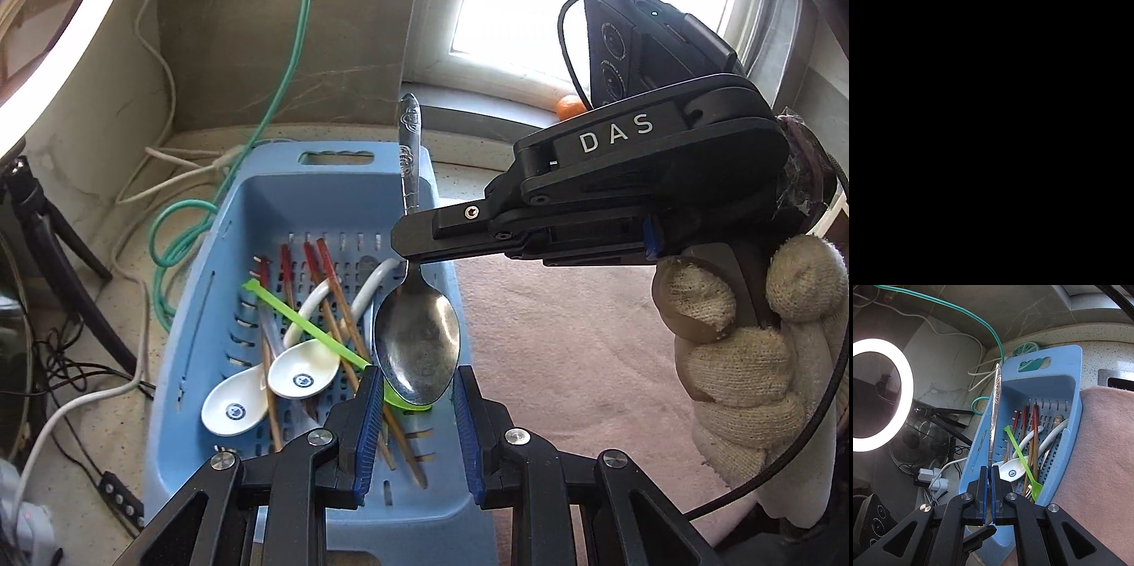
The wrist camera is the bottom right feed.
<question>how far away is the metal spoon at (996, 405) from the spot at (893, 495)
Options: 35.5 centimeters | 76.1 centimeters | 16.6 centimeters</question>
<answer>76.1 centimeters</answer>
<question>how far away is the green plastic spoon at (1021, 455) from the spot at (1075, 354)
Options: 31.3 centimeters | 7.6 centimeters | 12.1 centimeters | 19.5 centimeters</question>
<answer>19.5 centimeters</answer>
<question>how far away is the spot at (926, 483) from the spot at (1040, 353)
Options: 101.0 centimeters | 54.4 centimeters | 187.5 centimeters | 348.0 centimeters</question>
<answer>54.4 centimeters</answer>
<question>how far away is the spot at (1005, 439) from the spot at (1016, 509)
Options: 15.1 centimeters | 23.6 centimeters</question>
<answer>23.6 centimeters</answer>
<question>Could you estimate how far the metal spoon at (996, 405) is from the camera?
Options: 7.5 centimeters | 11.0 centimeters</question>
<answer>11.0 centimeters</answer>
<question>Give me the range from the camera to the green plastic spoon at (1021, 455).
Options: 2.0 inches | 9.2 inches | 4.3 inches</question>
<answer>9.2 inches</answer>
